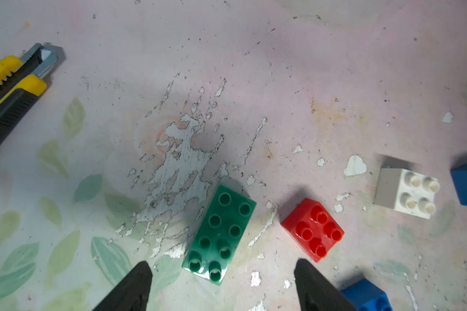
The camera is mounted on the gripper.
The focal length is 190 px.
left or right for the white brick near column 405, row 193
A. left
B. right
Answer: B
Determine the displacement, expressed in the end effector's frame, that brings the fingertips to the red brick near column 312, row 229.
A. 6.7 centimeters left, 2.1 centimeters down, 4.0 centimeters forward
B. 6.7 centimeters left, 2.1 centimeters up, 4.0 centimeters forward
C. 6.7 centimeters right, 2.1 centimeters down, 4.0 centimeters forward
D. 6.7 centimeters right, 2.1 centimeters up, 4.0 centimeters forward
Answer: C
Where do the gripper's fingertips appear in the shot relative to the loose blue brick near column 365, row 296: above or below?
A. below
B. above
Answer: B
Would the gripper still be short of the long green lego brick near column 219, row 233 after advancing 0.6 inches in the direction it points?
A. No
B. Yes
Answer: B
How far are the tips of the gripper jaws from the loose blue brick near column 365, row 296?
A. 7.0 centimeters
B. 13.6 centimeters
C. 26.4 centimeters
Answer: B
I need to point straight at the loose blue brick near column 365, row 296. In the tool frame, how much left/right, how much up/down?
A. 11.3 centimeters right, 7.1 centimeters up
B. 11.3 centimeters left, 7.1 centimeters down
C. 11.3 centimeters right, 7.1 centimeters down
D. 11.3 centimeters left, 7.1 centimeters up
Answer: C
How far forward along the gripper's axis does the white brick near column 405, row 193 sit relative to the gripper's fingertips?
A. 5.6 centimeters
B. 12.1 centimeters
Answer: A
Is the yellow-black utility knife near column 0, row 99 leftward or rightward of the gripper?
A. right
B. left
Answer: B
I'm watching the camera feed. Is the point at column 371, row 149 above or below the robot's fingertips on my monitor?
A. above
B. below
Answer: A
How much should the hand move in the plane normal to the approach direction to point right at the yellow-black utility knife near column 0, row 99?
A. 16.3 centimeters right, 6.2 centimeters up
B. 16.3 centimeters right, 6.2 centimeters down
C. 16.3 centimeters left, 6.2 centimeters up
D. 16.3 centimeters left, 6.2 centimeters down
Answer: C
